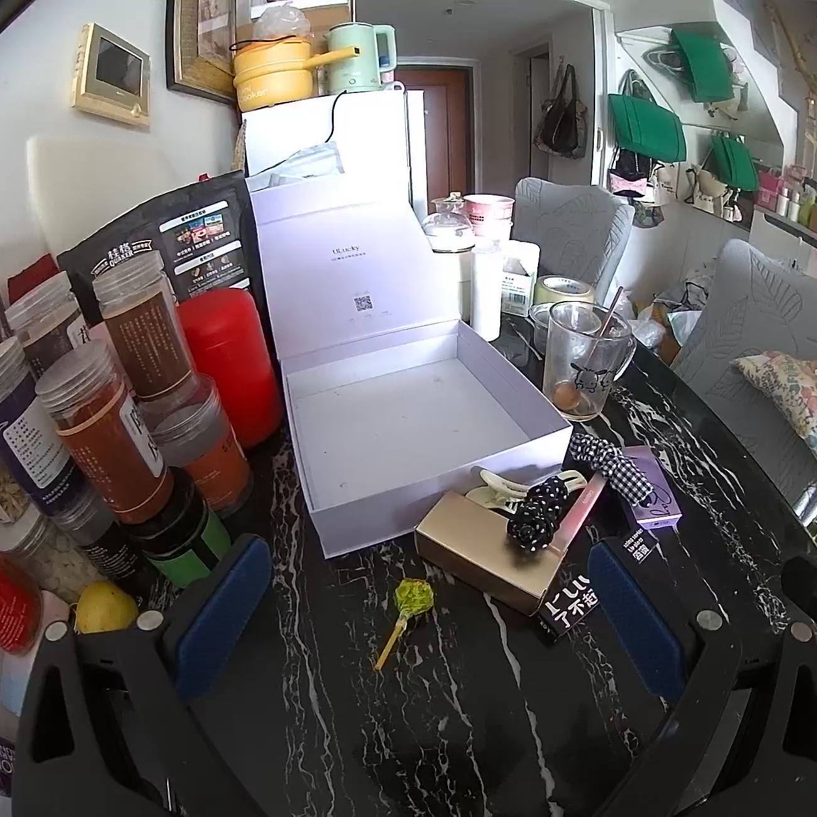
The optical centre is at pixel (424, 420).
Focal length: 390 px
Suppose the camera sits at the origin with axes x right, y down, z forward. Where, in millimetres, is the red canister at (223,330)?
(-178, -84, 300)
